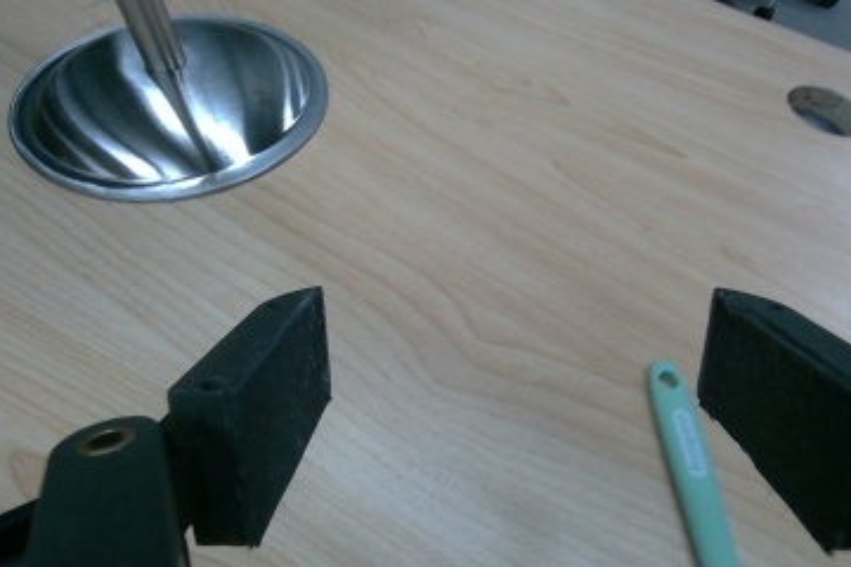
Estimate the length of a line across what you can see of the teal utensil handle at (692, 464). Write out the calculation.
True size ≈ 1.5 cm
Opposite edges: (669, 471), (710, 459)
Apparent size = √((710 − 669)² + (471 − 459)²) = 43 px
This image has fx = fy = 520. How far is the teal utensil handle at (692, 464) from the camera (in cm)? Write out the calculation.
Depth = focal length × true size / apparent size = 520 × 1.5 / 43 = 18.1 cm
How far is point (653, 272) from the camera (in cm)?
23.0
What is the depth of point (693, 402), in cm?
19.7
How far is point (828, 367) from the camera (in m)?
0.072
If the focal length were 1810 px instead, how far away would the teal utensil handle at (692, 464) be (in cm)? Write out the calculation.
Depth = focal length × true size / apparent size = 1810 × 1.5 / 43 = 63.1 cm
